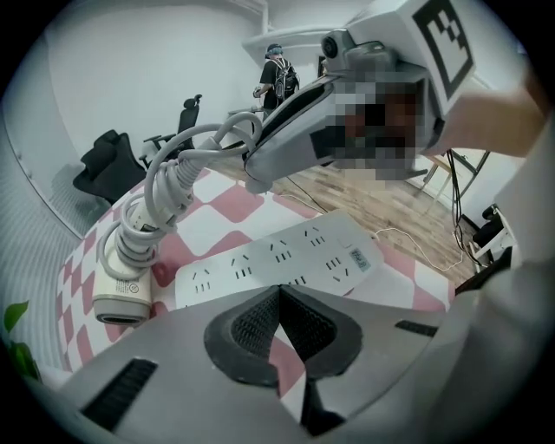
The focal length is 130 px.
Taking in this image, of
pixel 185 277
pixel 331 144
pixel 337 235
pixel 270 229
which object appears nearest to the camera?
pixel 331 144

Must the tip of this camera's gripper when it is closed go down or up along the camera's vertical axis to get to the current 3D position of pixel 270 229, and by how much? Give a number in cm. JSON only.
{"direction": "up", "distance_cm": 4.1}

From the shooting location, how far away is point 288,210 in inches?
8.18

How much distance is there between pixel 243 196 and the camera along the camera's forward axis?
0.748ft

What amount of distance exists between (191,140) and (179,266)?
1.749m

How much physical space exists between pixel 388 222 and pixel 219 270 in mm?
1612

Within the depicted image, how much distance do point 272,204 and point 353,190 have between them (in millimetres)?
1635

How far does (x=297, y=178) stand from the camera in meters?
1.658

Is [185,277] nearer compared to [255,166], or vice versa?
[255,166]

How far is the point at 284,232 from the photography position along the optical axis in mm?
146

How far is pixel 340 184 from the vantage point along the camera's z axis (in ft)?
5.150

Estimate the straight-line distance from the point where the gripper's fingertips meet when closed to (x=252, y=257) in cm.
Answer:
4.0

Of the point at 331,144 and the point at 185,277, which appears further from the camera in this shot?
the point at 185,277

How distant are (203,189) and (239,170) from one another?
5.953ft

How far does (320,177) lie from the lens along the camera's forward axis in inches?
65.87

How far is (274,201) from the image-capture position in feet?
0.722

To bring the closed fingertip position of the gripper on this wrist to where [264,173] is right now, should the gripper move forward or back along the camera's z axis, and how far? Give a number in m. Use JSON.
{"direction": "back", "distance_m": 0.025}

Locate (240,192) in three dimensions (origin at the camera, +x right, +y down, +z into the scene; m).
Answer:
(-0.069, -0.054, 0.236)

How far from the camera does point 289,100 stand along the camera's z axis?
3.50 inches

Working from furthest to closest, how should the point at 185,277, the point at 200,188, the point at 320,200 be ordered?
the point at 320,200 > the point at 200,188 > the point at 185,277

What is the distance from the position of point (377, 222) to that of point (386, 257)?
4.390 ft

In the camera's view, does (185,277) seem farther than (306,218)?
No

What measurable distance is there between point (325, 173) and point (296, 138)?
6.308ft

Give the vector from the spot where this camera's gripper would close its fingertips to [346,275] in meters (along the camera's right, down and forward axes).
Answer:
(0.061, 0.002, 0.007)

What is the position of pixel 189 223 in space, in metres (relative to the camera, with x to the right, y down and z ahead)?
(-0.144, 0.004, 0.189)

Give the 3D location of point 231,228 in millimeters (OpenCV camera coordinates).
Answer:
(-67, 11, 183)

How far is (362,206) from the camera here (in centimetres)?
130.3
